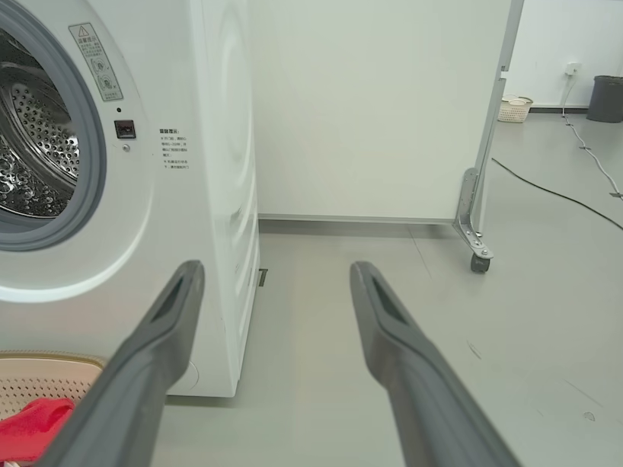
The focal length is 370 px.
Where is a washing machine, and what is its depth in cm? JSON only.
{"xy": [13, 100], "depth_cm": 77.8}
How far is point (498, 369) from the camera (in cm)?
69.4
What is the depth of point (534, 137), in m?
2.10
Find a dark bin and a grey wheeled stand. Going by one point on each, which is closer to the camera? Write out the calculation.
Dark bin: at (612, 87), depth ≈ 235.1 cm
Grey wheeled stand: at (470, 182), depth ≈ 101.6 cm
Comparison: 101.6 < 235.1
Closer to the camera: grey wheeled stand
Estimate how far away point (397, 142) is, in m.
0.98
